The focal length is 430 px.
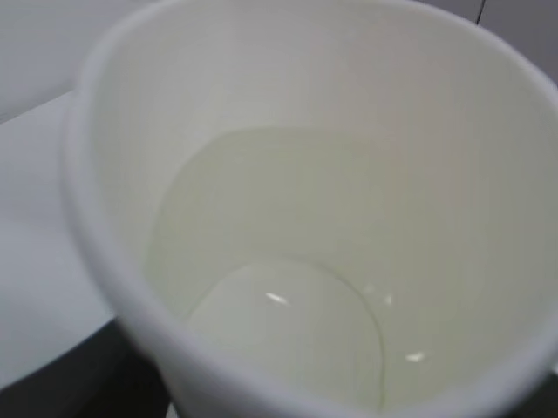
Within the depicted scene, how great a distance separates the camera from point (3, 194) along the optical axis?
1.172 feet

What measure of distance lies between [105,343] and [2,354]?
0.213m

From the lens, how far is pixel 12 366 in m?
0.240

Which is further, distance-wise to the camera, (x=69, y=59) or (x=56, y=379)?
(x=69, y=59)

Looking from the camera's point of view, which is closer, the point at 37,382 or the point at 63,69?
the point at 37,382

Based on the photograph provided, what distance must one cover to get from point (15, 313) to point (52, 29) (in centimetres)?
31.1

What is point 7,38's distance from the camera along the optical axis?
1.359ft

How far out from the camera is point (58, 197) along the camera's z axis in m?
0.355

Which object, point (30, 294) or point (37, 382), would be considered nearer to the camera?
point (37, 382)

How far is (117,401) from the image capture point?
7.3cm

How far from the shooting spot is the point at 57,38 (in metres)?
0.454

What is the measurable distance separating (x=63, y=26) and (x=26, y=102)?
89 millimetres

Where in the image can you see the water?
[288, 340]

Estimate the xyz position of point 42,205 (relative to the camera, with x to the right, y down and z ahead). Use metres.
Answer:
(-0.189, 0.009, 0.346)

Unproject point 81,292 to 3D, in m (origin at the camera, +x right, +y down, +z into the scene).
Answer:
(-0.129, 0.064, 0.281)

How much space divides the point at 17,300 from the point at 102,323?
6.1cm

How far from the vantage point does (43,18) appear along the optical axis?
433 millimetres

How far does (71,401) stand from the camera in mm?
65
